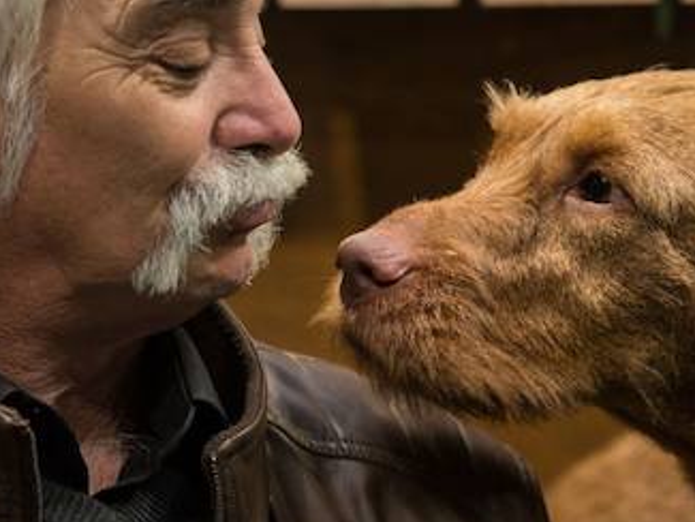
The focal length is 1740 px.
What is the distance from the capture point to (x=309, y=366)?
2036 mm

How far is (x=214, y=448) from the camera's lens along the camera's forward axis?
5.33 ft

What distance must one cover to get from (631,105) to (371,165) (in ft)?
3.30

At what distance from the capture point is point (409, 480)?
1.89 meters

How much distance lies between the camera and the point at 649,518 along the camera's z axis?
2771 mm

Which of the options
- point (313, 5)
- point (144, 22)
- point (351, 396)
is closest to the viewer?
point (144, 22)

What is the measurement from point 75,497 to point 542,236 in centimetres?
57

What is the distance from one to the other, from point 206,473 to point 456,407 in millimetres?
299

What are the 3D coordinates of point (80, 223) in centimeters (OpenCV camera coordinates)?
(-26, -4, 170)

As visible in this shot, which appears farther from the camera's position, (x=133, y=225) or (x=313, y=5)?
(x=313, y=5)

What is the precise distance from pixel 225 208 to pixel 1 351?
28cm

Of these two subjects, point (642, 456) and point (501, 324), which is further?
point (642, 456)

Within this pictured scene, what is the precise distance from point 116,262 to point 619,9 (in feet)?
4.32

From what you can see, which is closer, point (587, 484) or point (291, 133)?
point (291, 133)

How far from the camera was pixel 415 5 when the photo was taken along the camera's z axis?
271 centimetres

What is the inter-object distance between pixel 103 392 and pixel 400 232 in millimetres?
361

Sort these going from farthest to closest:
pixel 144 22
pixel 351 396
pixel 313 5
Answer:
pixel 313 5 > pixel 351 396 > pixel 144 22

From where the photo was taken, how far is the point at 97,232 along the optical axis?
5.56 ft

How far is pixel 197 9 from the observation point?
1.71 m

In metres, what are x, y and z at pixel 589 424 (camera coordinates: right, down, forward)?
(0.42, 0.29, 3.04)

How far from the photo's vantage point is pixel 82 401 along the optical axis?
1.83 metres

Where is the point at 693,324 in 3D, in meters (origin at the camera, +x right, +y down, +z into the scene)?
(0.36, 0.07, 1.83)

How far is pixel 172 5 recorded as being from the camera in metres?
1.68
